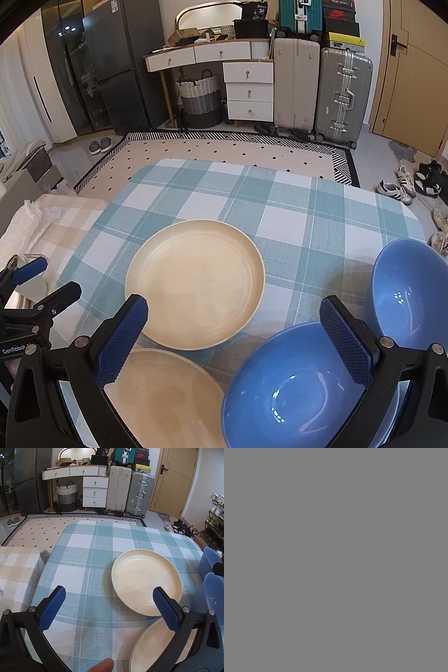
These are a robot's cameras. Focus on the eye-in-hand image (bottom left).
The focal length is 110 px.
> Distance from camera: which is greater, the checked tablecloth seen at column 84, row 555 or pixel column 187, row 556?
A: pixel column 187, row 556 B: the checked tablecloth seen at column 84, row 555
A
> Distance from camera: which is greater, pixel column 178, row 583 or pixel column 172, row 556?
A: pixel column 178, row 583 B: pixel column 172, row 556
B
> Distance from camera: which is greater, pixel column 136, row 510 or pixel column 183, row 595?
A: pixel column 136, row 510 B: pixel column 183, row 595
A
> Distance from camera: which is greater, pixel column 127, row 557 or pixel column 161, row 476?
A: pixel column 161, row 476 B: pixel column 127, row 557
A
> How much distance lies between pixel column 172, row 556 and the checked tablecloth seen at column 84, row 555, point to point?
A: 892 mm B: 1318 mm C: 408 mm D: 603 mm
C
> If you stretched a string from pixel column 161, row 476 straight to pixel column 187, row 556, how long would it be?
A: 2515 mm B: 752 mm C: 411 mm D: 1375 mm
A
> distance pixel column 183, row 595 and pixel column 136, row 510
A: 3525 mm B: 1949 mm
B
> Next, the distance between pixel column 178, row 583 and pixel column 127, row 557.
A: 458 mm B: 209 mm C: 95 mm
B
